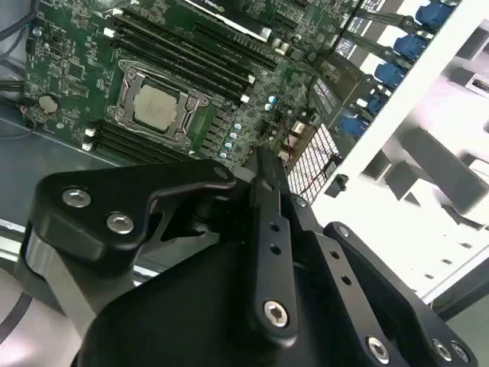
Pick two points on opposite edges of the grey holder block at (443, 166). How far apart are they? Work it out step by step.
Real span ≈ 3.0 cm
Edges: (431, 179), (454, 156)
Span in pixels = √((454 − 431)² + (179 − 156)²) = 33 px
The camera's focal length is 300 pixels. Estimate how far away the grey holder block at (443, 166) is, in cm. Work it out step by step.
Distance = focal length × real span / span in pixels = 300 × 3.0 / 33 = 27.3 cm
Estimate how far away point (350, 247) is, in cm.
11.3
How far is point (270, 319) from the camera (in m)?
0.07
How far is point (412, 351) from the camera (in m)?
0.08
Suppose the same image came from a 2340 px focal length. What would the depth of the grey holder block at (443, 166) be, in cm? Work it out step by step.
Distance = focal length × real span / span in pixels = 2340 × 3.0 / 33 = 212.7 cm
